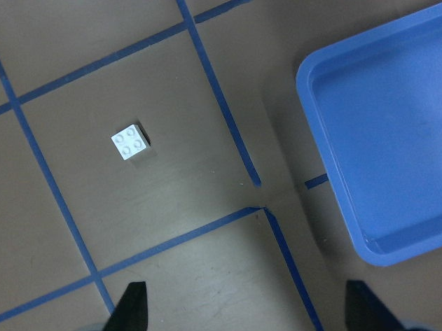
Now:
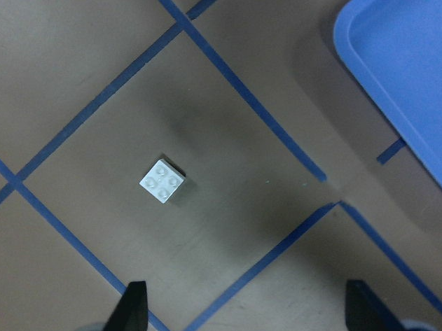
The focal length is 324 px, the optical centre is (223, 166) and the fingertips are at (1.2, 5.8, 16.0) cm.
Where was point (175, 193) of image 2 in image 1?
[136, 155]
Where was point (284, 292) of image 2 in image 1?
[196, 265]
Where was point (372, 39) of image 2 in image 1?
[327, 87]
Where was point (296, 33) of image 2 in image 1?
[273, 62]
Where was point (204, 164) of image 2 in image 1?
[168, 140]
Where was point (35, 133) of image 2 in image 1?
[44, 70]
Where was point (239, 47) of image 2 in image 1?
[227, 57]
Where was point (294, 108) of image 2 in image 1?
[253, 121]
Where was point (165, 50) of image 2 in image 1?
[168, 40]
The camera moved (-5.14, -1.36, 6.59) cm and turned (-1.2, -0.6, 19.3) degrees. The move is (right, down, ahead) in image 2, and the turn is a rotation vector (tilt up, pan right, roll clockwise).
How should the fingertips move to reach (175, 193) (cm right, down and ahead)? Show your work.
Same point in image 1: (136, 155)
Lens distortion: small
Without the rotation = (136, 155) rotated by (1.2, 0.6, -19.3) degrees = (140, 177)
Disparity in x = 140 - 175 = -35 px
Pixels from centre = 140 - 223 = -83 px
Depth = (focal length * move right - pixels from centre * move ahead) / disparity = (324 * (-5.14) - (-83) * 6.59) / (-35) = (-1665.36 - (-546.97)) / (-35) = -1118.39 / (-35) = 32.0 cm
Right of the camera = (x - centre x) * depth / focal length = (175 - 223) * 32.0 / 324 = -4.7 cm
Down from the camera = (y - centre y) * depth / focal length = (193 - 166) * 32.0 / 324 = 2.7 cm
From the fingertips = (right, down, depth) - fingertips = (-4.7, 2.7, 32.0) - (1.2, 5.8, 16.0) = (-5.9, -3.1, 16.0) cm
Between the fingers? no
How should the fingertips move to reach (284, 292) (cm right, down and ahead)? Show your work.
Same point in image 1: (196, 265)
Lens distortion: small
Without the rotation = (196, 265) rotated by (1.2, 0.6, -19.3) degrees = (232, 260)
Disparity in x = 232 - 284 = -52 px
Pixels from centre = 232 - 223 = 9 px
Depth = (focal length * move right - pixels from centre * move ahead) / disparity = (324 * (-5.14) - 9 * 6.59) / (-52) = (-1665.36 - 59.31) / (-52) = -1724.67 / (-52) = 33.2 cm
Right of the camera = (x - centre x) * depth / focal length = (284 - 223) * 33.2 / 324 = 6.3 cm
Down from the camera = (y - centre y) * depth / focal length = (292 - 166) * 33.2 / 324 = 12.9 cm
From the fingertips = (right, down, depth) - fingertips = (6.3, 12.9, 33.2) - (1.2, 5.8, 16.0) = (5.1, 7.1, 17.2) cm
Between the fingers? no
